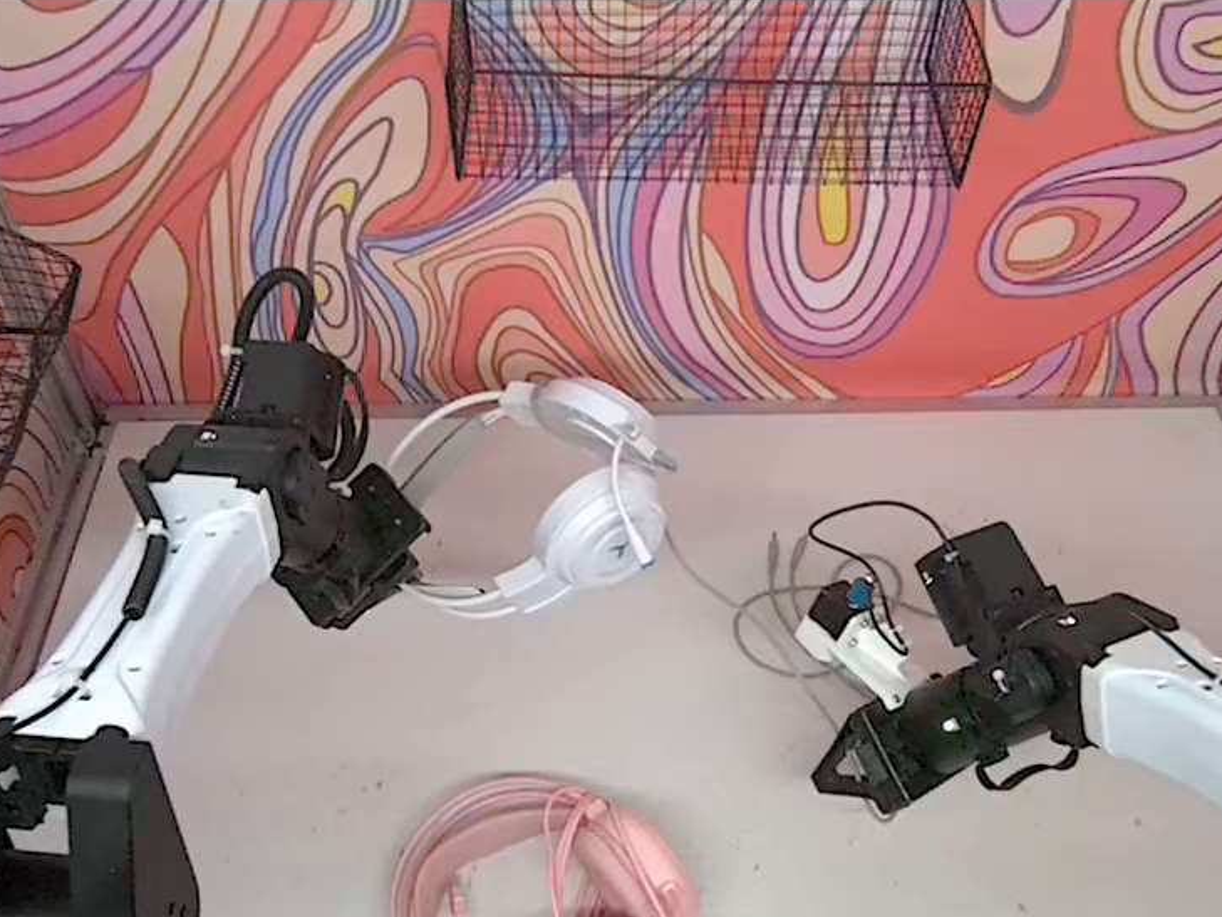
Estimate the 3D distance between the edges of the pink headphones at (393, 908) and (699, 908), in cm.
22.2
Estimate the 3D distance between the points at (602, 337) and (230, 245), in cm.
36.1
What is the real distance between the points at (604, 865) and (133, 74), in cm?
73.4
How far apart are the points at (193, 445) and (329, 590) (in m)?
0.19
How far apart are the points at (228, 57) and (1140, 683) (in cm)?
83.5
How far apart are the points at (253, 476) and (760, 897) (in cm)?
50.9
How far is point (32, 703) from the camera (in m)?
0.50
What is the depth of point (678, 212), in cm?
112.5
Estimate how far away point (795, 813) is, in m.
0.96
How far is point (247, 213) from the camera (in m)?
1.11
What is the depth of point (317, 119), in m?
1.05
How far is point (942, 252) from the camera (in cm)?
116.3
